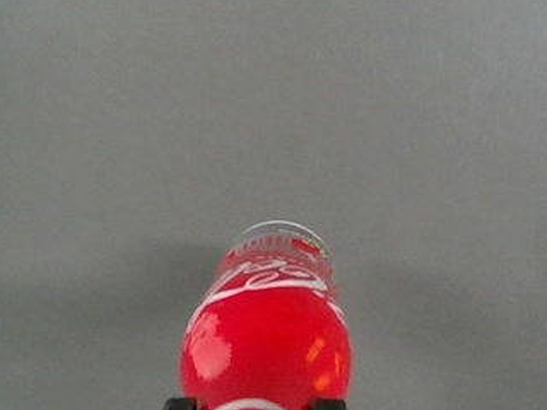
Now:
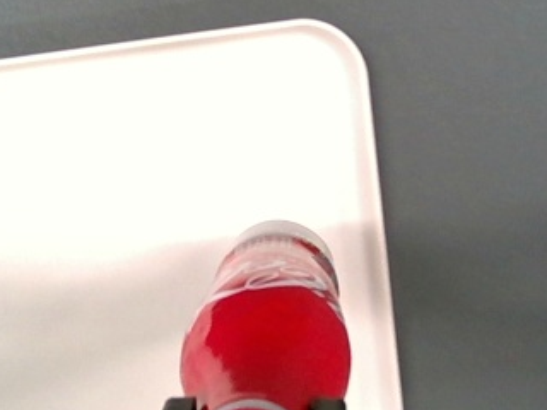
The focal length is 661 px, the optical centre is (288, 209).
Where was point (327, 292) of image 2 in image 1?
moved
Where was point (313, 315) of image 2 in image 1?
moved
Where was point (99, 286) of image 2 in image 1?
out of view
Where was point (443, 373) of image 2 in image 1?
[10, 241]
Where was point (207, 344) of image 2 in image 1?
moved
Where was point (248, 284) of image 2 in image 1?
moved
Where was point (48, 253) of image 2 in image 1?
out of view
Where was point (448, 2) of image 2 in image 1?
out of view
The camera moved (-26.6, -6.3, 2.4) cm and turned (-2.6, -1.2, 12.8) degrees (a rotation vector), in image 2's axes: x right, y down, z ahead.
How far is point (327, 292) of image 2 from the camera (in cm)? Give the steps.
Same point in image 1: it moved, so can't triangulate
Depth ≈ 20.9 cm
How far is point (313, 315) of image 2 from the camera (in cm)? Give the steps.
Same point in image 1: it moved, so can't triangulate
Depth ≈ 18.8 cm
